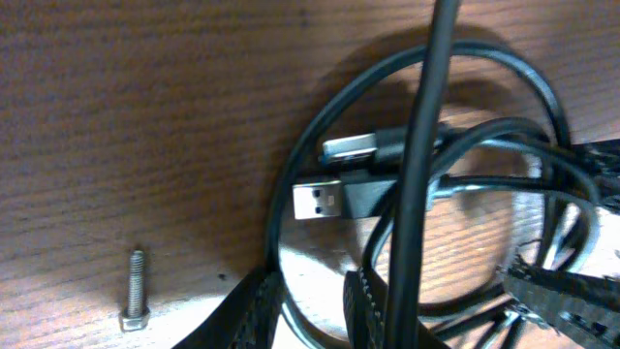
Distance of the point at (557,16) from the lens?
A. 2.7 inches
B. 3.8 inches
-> B.
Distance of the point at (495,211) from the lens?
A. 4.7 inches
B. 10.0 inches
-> A.
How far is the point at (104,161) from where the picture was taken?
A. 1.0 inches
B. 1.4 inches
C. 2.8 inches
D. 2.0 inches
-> C.
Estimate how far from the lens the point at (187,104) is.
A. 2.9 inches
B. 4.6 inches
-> A.
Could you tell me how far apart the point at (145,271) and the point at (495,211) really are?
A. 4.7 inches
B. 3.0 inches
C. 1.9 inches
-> A.
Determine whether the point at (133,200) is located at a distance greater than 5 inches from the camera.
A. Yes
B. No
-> B.
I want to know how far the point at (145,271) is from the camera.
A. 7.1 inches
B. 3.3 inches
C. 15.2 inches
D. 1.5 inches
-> B.
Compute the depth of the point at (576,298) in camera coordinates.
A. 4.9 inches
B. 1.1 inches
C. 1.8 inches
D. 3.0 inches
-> D.
